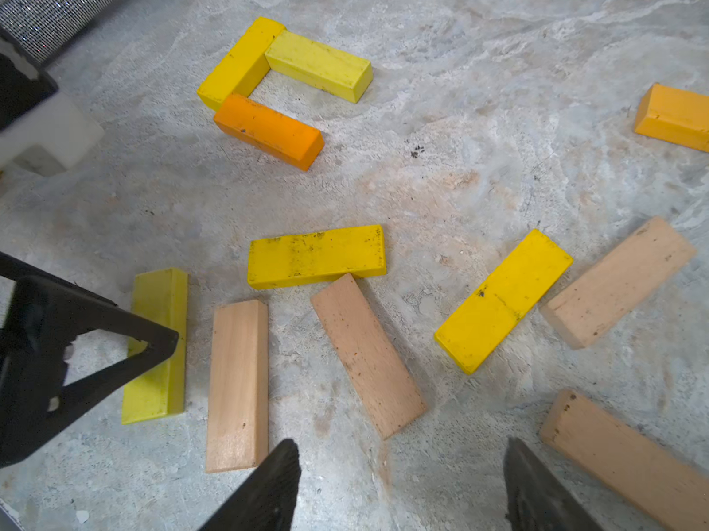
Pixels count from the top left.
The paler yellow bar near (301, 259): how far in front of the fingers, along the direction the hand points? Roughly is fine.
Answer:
5 in.
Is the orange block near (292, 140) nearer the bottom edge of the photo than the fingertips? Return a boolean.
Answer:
False.
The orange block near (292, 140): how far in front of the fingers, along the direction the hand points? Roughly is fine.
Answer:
7 in.
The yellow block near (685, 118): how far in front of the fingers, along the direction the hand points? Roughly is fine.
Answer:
6 in.
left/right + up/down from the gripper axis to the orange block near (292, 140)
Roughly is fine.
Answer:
3 in to the left, then 3 in up.
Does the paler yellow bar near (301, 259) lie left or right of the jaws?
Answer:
Left.
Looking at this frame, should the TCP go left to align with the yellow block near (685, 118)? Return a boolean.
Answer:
False
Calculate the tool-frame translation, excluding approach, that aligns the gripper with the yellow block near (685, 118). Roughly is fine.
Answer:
8 in to the right, then 4 in up.
